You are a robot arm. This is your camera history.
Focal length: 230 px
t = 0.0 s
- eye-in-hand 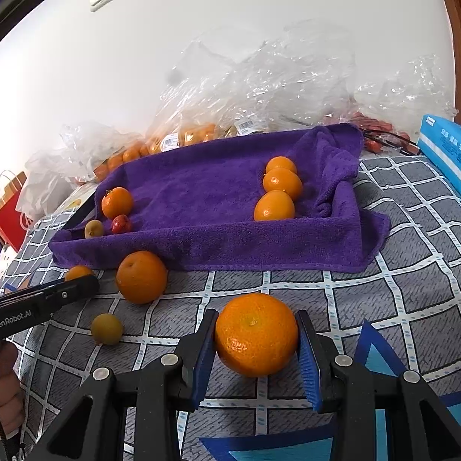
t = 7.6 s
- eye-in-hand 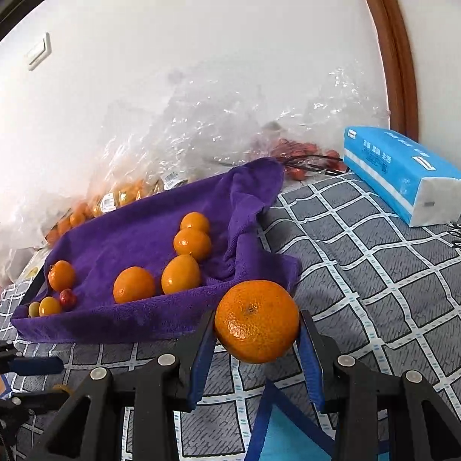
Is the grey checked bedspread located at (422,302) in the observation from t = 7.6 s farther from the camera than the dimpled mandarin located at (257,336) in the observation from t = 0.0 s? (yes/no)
yes
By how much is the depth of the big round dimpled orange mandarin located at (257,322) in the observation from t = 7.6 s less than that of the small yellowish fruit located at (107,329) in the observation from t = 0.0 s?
0.038 metres
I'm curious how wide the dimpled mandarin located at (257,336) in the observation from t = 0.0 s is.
0.038 metres
